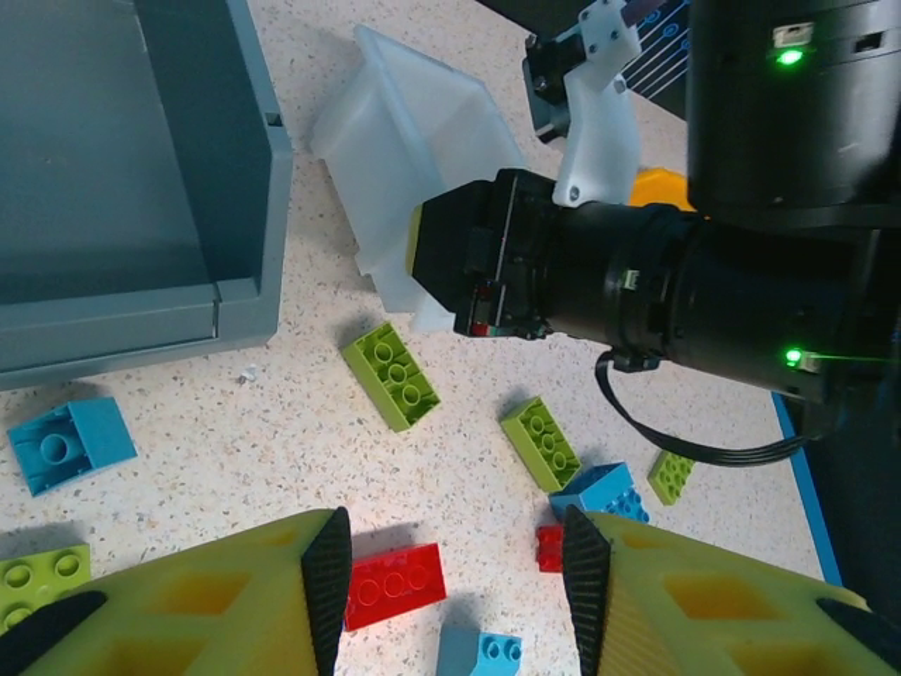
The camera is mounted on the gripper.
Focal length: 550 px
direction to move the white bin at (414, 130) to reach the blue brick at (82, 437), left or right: left
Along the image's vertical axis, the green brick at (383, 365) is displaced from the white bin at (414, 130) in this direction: down.
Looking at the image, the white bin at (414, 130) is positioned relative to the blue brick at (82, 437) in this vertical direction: up.
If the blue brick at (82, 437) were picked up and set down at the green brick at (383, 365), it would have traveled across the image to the right.
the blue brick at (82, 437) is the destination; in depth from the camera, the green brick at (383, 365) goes closer
